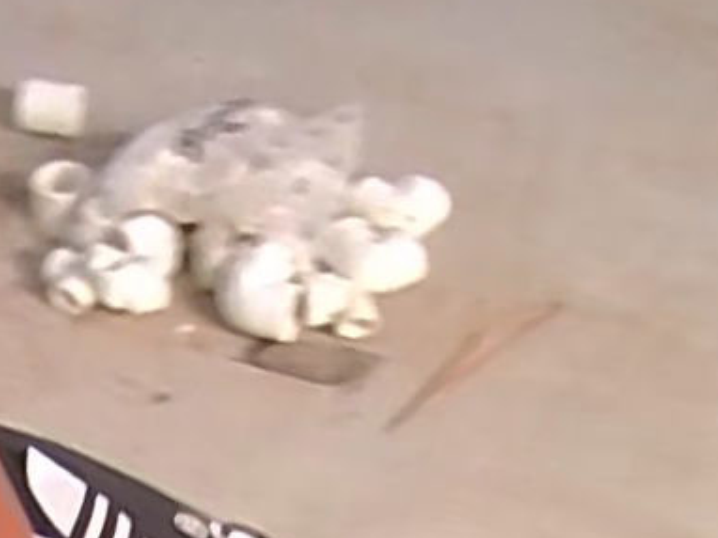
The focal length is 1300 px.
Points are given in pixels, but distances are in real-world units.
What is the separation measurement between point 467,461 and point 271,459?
5.29 inches

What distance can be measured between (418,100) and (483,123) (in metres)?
0.076

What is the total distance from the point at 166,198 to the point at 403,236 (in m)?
0.180

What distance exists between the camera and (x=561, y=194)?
1.122m

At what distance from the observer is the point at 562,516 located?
2.843 feet

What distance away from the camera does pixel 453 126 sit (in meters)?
1.138

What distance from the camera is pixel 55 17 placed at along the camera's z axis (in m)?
1.314

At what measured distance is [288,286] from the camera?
94.9 cm

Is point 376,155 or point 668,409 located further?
point 376,155

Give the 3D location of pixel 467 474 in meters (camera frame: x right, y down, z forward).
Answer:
(0.073, 0.139, 0.882)

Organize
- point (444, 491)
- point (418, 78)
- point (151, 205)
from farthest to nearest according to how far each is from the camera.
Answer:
point (418, 78) → point (151, 205) → point (444, 491)

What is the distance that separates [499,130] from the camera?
1115 mm

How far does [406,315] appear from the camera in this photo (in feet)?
3.202

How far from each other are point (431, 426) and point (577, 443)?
3.96 inches

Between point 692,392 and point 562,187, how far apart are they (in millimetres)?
238

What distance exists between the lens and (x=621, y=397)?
94.8cm

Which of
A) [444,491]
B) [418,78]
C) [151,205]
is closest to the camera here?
[444,491]

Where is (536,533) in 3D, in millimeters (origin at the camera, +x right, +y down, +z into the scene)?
(116, 173, 854)

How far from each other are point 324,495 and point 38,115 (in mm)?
440

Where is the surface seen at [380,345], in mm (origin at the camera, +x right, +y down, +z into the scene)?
(15, 56, 953)

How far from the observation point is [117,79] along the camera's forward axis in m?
1.272

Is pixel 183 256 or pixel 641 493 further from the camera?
pixel 183 256
